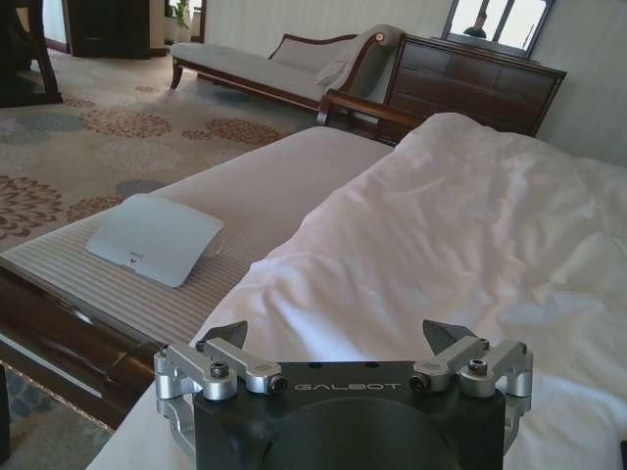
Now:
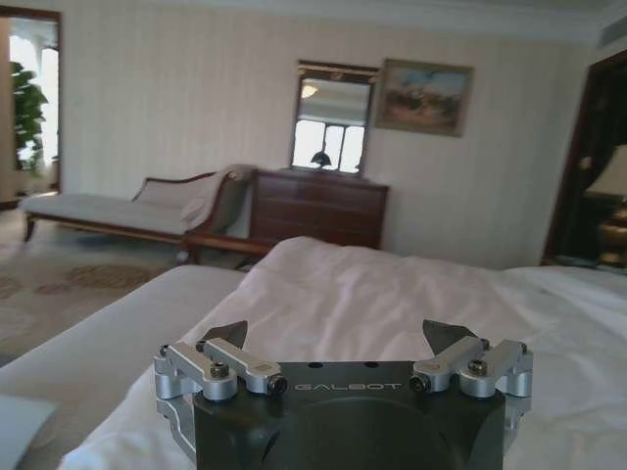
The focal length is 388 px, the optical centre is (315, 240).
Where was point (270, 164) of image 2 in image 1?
[420, 30]
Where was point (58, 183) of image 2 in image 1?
[201, 34]
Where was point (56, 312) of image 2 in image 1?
[199, 156]
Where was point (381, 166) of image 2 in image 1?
[558, 49]
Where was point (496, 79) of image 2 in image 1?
out of view
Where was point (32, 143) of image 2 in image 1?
out of view
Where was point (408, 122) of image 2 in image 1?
out of view
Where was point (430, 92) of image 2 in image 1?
out of view
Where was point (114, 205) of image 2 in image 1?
[251, 60]
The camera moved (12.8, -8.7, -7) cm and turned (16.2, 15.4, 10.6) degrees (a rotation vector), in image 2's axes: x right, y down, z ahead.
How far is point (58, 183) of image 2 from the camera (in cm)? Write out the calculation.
Same point in image 1: (201, 34)
Lens distortion: small
Corrected for the turn = (201, 34) rotated by (-16.2, -15.4, -10.6) degrees = (65, 176)
Shift in x = 65 - 58 = 7 px, too small to triangulate
Depth ≈ 375.9 cm
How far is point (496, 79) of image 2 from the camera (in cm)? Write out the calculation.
Same point in image 1: out of view, so can't triangulate
Depth ≈ 332.7 cm
